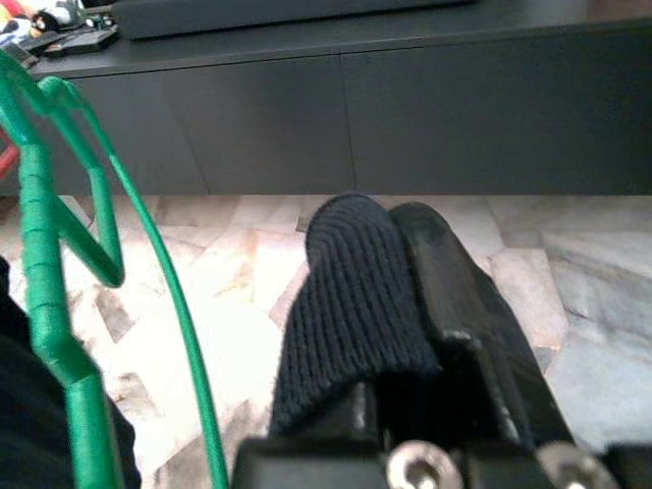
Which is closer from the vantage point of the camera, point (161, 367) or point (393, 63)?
point (393, 63)

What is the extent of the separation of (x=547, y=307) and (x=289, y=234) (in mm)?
685

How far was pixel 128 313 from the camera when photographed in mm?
1064

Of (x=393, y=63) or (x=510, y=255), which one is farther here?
(x=510, y=255)

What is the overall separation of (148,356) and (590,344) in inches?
37.91

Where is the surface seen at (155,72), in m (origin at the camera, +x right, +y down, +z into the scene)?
(-0.340, -0.330, 0.810)

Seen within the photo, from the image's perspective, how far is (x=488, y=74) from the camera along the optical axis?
0.689 m

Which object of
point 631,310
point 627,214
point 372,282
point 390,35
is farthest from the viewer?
point 627,214

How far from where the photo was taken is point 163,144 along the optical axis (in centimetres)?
93.4

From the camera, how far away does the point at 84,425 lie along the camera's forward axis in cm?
6.0

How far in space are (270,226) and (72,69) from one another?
61.8 centimetres

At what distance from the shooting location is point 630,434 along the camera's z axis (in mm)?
699

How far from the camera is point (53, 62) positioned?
2.970 ft

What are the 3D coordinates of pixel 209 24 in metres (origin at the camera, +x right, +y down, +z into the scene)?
(-0.248, -0.453, 0.863)

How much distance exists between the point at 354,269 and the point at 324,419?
27 millimetres

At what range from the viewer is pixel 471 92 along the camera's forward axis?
71.6 cm

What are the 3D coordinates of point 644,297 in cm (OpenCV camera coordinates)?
(68.5, 12.7, 87.8)

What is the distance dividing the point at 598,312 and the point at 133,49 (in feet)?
3.746

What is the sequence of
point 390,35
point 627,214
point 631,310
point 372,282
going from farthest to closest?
point 627,214 → point 631,310 → point 390,35 → point 372,282

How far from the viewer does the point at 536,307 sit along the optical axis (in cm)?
89.9

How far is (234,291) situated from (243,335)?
0.145 metres

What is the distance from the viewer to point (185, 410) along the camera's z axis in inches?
33.49

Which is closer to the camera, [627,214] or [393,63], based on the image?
[393,63]
